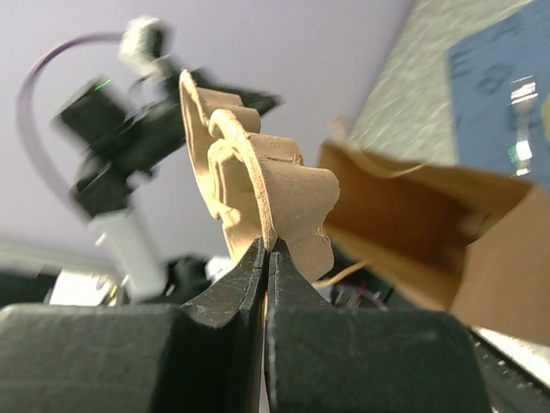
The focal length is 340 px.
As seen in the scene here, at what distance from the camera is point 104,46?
25.61 inches

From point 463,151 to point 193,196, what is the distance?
586 mm

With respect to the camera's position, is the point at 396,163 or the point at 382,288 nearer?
the point at 396,163

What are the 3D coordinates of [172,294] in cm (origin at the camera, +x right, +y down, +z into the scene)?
(-18.5, 15.3, 57.2)

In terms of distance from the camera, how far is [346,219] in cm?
48.2

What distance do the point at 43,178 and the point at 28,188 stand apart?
34 millimetres

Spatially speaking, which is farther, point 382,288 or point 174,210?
point 174,210

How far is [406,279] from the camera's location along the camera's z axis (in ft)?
1.062

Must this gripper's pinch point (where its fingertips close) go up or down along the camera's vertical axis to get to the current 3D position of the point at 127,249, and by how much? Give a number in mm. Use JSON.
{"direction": "down", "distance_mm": 46}

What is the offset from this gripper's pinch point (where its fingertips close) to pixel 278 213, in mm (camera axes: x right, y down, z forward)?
(4, -14, 2)

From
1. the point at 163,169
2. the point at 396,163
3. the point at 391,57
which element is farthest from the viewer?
the point at 391,57

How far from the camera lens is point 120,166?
1.368ft

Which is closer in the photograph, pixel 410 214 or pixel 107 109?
pixel 107 109

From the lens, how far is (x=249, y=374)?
0.066 metres

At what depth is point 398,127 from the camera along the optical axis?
2.504ft

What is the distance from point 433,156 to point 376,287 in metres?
0.285

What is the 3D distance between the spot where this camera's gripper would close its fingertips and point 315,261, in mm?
40

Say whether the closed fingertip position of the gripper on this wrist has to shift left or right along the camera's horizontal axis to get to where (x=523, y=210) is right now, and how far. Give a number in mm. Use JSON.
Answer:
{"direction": "right", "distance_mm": 179}

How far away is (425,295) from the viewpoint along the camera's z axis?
0.281 meters

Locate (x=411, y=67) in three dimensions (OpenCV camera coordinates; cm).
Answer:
(30.3, -32.0, 78.4)

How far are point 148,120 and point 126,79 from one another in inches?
14.28

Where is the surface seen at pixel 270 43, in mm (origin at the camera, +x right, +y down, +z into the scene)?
(-26, -373, 778)

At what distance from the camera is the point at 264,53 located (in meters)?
0.782

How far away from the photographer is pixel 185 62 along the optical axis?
2.363 ft

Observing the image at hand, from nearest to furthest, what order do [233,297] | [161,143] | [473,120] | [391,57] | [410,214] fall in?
[233,297] → [161,143] → [410,214] → [473,120] → [391,57]

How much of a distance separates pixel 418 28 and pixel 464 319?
2.507 feet

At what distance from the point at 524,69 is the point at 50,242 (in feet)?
3.224
